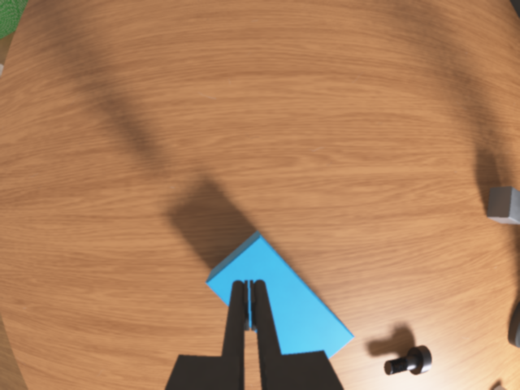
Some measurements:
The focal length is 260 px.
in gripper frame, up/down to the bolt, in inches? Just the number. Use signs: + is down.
4
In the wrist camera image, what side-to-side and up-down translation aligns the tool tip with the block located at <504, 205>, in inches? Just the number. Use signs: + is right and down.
(10, -2)
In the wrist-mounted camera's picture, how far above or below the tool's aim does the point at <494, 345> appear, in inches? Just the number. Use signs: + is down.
6
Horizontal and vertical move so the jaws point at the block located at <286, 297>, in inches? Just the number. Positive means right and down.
(1, 1)
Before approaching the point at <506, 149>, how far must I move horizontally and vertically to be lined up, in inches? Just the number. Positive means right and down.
(13, -4)
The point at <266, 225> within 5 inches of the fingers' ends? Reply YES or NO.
YES
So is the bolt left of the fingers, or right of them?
right
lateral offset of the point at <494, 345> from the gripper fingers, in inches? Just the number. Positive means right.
13
